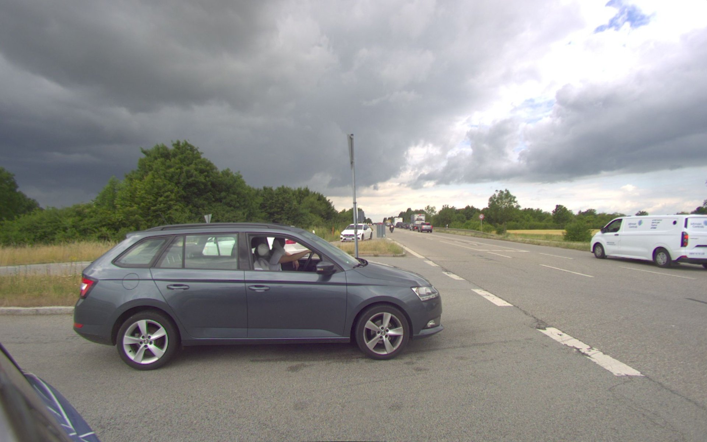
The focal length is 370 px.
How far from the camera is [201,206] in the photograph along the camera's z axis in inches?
1367

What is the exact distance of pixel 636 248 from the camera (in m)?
14.5

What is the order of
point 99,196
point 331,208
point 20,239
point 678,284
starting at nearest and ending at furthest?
point 678,284
point 20,239
point 99,196
point 331,208

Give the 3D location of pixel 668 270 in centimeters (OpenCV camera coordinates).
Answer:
(1088, 166, 1249)

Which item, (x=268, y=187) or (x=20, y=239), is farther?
(x=268, y=187)

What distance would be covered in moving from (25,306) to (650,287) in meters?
12.9

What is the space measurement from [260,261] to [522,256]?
15616mm

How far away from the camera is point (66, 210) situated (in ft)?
96.5

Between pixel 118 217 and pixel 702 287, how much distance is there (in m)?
33.9

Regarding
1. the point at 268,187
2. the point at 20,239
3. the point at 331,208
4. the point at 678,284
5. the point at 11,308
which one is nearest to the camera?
the point at 11,308

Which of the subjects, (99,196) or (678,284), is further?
(99,196)

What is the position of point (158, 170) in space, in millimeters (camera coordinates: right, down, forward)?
(-17103, -4329, 33124)

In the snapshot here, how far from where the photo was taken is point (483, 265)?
1287cm

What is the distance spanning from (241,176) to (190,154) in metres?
5.32

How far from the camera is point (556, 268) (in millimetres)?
12357

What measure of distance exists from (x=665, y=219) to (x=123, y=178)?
40821mm

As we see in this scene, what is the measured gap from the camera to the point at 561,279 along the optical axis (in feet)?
32.4

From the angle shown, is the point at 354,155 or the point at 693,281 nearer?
the point at 354,155

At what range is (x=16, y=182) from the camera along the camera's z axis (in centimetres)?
3197

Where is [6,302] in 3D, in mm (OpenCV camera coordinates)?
(-5850, 1381, 6299)

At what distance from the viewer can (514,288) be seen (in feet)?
27.3

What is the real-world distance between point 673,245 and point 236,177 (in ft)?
115

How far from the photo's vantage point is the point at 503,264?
13.4 meters
